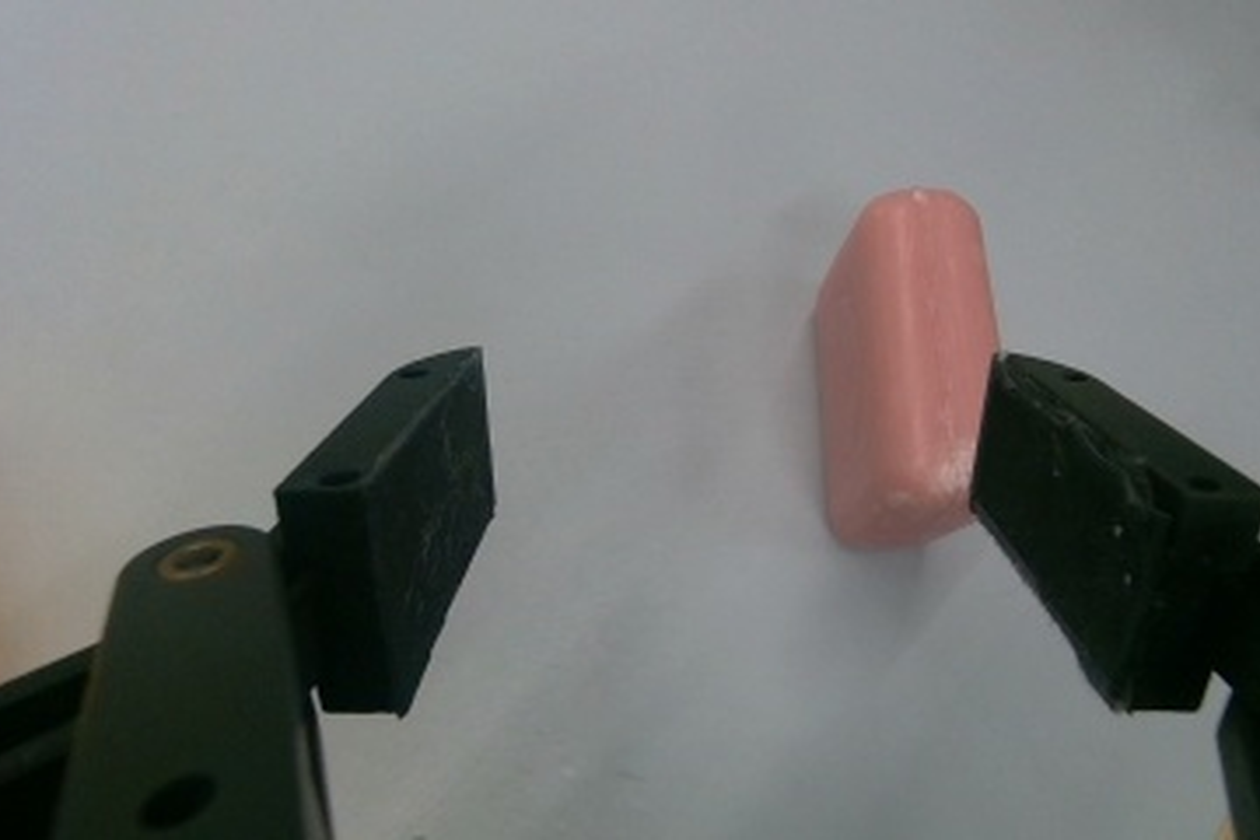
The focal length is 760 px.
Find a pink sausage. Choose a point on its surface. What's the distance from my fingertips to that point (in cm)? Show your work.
Where the fingertips would meet: at (719, 387), depth ≈ 10.8 cm
Pink sausage: at (904, 309), depth ≈ 16.5 cm
Ahead = object depth - fingertip depth = 16.5 - 10.8 = 5.7 cm
Right of the fingertips ≈ 4.3 cm
Down from the fingertips ≈ -1.9 cm
Total distance = √(ahead² + right² + down²) = √(5.7² + 4.3² + (-1.9)²) = 7.4 cm
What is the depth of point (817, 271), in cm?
22.9
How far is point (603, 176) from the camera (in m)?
0.233
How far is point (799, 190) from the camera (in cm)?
23.8
